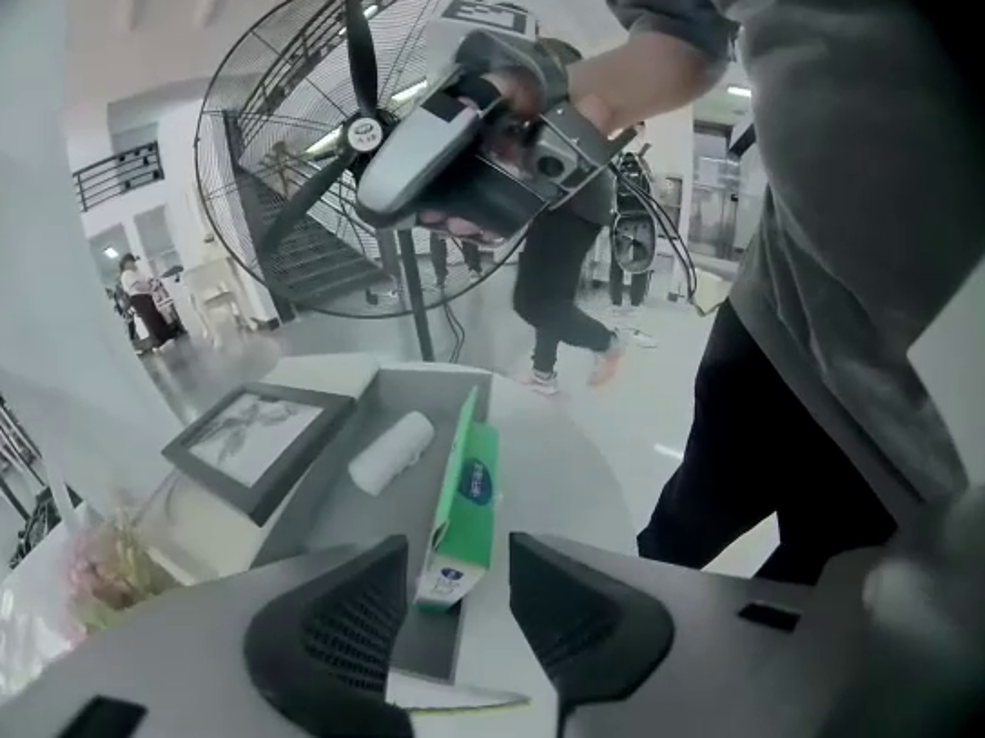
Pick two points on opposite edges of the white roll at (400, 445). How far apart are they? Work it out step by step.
Physical size: about 8.4 cm
Edges: (354, 484), (430, 422)
Size in the image = sqrt((430 - 354)^2 + (484 - 422)^2) = 98 px
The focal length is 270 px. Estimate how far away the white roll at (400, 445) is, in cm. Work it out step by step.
Depth = focal length * physical size / size in the image = 270 * 8.4 / 98 = 23.1 cm
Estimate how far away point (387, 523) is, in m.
0.187
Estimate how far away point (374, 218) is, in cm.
13.3
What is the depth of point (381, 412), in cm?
29.0
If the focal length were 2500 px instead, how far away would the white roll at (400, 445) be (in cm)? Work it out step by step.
Depth = focal length * physical size / size in the image = 2500 * 8.4 / 98 = 214.3 cm
